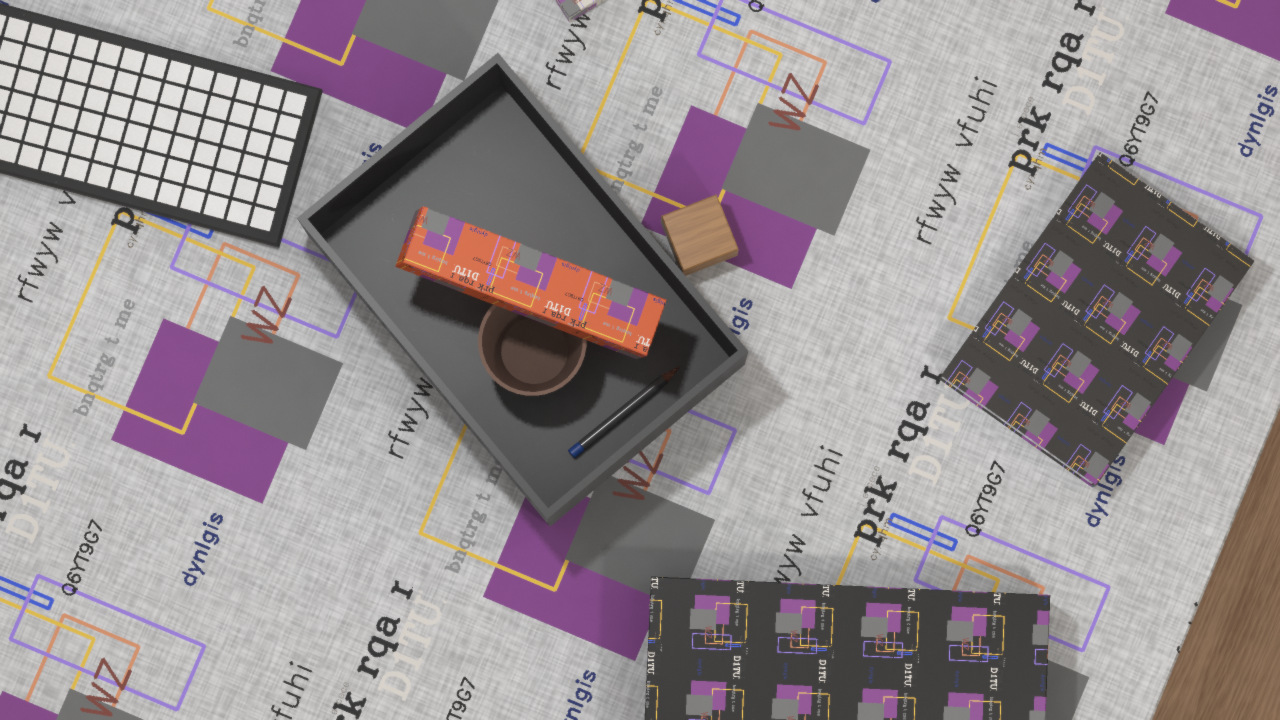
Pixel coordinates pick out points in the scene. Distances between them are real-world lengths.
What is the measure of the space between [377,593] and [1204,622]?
3.954 feet

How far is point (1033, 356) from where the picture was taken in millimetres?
3523

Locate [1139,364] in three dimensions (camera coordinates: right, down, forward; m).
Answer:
(0.391, 0.004, 3.522)

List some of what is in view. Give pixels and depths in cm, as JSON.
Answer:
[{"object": "cup", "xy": [527, 353], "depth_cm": 354.8}, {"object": "pen", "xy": [621, 413], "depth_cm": 353.9}]

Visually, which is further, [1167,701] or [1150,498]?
[1167,701]

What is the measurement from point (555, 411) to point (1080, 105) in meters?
0.483

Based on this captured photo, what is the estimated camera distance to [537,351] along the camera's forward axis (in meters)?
3.548

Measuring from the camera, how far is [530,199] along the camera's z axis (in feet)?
11.688

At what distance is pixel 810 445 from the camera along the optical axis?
11.644 feet

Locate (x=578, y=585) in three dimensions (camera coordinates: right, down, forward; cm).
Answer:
(-4.8, 17.7, 353.9)

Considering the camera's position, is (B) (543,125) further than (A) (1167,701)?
No

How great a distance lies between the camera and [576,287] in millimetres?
3431

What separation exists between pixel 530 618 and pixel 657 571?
10.6cm

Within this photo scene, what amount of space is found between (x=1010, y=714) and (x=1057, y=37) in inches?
21.34

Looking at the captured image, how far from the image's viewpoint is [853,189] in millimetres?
3566

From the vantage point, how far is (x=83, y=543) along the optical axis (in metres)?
3.542

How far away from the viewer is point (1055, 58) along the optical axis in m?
3.576
